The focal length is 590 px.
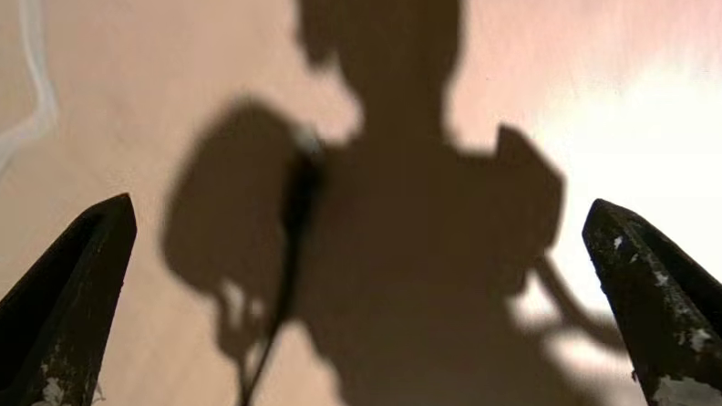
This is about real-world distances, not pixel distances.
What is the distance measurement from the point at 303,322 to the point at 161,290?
0.074m

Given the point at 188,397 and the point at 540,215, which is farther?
the point at 188,397

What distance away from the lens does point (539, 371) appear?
236 mm

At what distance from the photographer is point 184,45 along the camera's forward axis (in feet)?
0.851

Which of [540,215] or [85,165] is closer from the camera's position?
[540,215]

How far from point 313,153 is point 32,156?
149 millimetres

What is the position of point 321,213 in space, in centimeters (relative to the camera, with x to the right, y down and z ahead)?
(-1.7, 0.4, 25.2)

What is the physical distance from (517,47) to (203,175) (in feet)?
0.460

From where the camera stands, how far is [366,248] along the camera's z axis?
249 mm

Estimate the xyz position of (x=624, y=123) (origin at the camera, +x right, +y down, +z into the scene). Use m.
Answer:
(0.091, -0.027, 0.217)

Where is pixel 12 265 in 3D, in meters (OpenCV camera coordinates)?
(-0.188, 0.033, 0.303)

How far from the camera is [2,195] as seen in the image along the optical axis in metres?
0.296

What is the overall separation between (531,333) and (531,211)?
0.048 metres

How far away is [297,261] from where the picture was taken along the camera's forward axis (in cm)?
25.8

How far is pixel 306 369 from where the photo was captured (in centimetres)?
26.3

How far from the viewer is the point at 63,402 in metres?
0.082

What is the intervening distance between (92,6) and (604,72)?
0.715 ft

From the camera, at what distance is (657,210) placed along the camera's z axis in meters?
0.218

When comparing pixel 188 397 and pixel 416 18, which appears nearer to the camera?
pixel 416 18

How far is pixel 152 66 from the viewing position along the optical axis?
0.867 feet

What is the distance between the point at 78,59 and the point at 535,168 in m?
0.209
